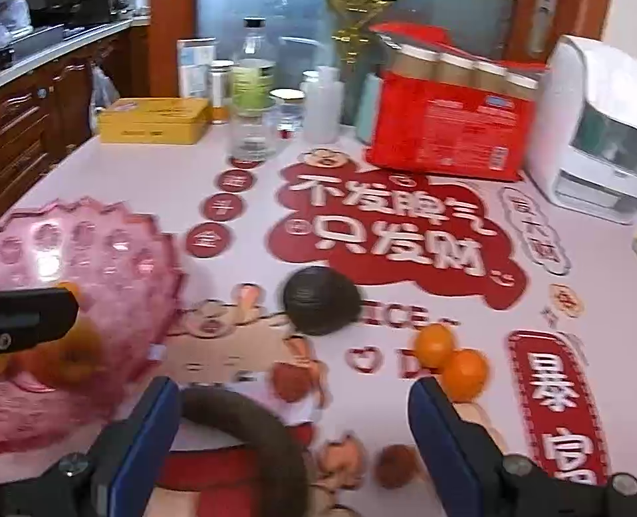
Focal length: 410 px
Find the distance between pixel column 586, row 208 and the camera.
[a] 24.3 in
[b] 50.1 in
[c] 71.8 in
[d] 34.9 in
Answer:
a
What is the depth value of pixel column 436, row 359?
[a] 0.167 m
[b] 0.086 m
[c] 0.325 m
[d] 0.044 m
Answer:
c
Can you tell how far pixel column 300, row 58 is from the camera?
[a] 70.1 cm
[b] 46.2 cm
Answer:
a
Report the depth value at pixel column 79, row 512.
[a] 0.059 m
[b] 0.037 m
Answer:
a
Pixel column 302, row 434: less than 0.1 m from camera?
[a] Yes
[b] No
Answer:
b
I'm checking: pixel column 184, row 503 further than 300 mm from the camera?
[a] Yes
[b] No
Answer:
b
